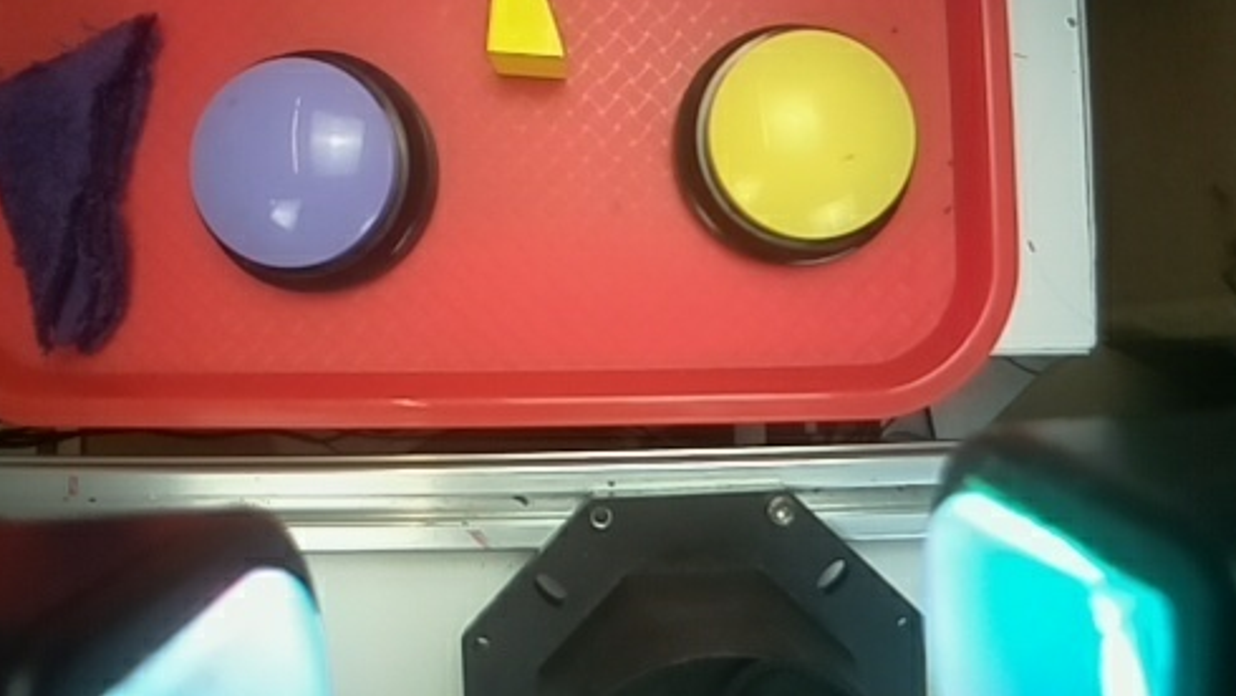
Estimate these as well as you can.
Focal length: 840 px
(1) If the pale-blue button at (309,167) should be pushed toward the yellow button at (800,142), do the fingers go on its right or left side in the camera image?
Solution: left
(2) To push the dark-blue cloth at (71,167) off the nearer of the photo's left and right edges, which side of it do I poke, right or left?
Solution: right
